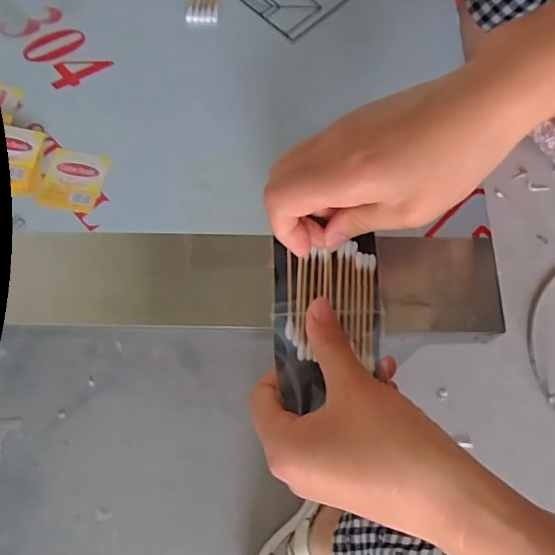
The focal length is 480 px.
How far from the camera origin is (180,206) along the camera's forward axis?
12.13 inches

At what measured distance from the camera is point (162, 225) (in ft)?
0.989

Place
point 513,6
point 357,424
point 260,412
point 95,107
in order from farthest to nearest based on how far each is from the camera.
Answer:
point 513,6 → point 95,107 → point 260,412 → point 357,424

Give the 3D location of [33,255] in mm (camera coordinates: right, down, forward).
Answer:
(-150, -13, 294)

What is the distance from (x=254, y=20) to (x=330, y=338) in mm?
258

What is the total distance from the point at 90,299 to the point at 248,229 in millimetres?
104

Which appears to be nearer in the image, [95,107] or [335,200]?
[335,200]

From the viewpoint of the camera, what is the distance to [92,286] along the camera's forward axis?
29.0 cm

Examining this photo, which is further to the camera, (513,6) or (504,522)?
(513,6)

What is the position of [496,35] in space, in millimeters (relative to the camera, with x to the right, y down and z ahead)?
(102, -113, 223)

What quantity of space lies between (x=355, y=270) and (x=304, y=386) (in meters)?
0.074

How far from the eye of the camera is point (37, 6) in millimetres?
370

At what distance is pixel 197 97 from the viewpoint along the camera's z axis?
344mm

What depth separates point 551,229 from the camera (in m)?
0.796

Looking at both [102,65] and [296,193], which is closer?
[296,193]

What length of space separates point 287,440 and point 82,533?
56.5cm

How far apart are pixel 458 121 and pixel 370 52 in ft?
0.607

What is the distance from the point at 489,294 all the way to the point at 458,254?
0.030 metres

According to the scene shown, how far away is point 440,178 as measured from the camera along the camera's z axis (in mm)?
229

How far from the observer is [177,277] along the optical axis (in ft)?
0.949

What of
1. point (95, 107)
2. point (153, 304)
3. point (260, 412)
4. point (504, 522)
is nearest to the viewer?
point (504, 522)

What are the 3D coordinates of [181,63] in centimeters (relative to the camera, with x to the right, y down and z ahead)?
(-7.1, -15.8, 35.4)

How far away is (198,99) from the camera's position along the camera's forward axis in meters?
0.344
